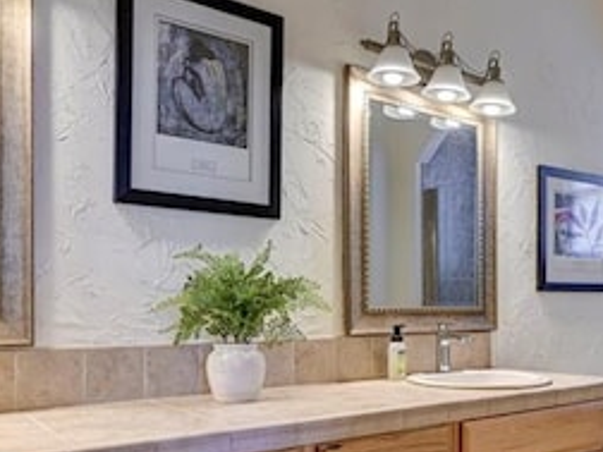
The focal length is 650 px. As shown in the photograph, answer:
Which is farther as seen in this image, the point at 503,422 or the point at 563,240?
the point at 563,240

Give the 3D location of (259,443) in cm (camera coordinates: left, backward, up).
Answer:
(8, -129, -44)

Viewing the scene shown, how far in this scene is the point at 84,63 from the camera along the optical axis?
1.74 metres

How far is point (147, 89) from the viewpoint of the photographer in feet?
5.93

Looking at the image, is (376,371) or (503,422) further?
(376,371)

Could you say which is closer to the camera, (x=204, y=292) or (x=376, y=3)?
(x=204, y=292)

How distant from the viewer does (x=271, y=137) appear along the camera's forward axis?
6.46 ft

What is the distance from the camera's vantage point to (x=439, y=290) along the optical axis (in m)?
2.29

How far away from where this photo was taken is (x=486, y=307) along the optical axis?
2400 millimetres

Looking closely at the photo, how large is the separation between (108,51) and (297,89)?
55cm

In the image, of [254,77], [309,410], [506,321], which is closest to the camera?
[309,410]

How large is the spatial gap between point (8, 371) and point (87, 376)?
170 mm

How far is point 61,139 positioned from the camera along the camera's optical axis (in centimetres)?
169

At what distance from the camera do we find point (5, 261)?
1.59m

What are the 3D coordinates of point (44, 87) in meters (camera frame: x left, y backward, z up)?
(0.59, -1.68, 0.31)

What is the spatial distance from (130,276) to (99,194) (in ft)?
0.70

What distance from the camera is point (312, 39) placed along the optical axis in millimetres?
2109

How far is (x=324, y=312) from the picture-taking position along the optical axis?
2.03 m

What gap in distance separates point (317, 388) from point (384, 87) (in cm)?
101

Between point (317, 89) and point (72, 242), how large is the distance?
87 centimetres

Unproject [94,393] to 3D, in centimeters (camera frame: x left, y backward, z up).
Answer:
(49, -163, -42)

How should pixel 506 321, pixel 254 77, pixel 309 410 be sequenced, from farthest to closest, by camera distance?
pixel 506 321, pixel 254 77, pixel 309 410

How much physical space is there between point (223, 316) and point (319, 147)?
2.29 ft
